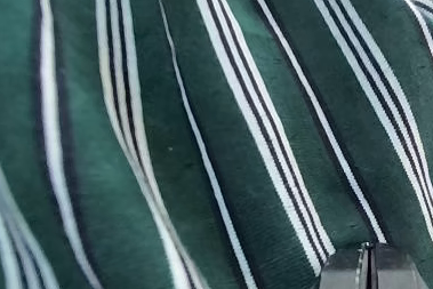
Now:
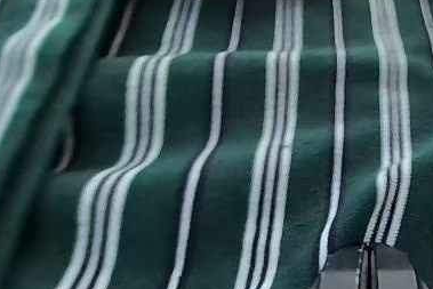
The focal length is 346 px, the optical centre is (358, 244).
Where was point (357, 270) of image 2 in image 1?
on the gripper
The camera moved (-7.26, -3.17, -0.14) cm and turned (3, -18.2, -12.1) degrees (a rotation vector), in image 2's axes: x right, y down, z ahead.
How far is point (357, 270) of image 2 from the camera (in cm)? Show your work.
In image 1: it moves with the camera, so can't triangulate
Depth ≈ 8.1 cm
